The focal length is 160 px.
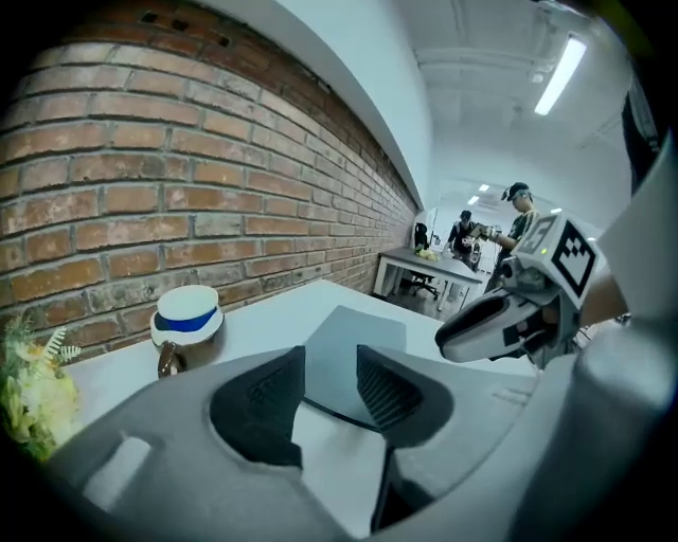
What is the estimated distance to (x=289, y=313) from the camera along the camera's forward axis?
311 mm

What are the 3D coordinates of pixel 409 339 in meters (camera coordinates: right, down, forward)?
(0.144, 0.137, 0.276)

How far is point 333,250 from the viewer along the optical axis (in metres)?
0.72

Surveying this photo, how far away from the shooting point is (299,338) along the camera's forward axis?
0.817 feet

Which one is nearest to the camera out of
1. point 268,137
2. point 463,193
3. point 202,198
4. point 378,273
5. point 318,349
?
point 318,349

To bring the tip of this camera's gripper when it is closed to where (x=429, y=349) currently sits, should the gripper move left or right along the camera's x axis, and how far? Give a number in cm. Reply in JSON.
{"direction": "right", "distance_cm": 16.5}

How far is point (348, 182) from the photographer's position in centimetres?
68.2

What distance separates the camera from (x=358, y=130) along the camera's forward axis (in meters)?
0.63

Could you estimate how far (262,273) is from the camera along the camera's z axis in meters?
0.45

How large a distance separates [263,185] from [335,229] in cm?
38.0

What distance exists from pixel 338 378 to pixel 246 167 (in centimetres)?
46.3

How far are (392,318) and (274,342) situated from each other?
10.00 inches

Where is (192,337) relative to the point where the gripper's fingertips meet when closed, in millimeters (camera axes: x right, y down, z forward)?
(-157, 19, 17)

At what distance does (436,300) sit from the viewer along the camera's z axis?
2352 mm

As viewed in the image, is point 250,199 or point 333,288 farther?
point 333,288

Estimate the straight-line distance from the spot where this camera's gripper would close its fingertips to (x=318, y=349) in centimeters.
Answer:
13.9

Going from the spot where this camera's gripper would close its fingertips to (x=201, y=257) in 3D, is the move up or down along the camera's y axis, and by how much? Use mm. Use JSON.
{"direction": "up", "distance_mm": 77}

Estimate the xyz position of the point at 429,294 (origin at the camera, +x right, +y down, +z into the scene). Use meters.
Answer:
(1.658, 0.464, 2.535)

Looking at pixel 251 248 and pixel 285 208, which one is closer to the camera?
pixel 251 248

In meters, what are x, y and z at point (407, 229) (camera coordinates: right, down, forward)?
(1.063, -0.574, 2.184)

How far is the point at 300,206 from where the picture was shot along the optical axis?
0.50 meters

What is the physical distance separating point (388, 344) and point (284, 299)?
246 mm

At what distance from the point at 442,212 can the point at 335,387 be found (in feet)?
14.47

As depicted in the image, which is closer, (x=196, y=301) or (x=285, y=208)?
(x=196, y=301)

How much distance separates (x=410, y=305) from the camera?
2097mm

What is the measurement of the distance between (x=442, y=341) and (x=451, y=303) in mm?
2864

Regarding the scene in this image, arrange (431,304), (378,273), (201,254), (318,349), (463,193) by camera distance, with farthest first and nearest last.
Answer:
(463,193)
(431,304)
(378,273)
(201,254)
(318,349)
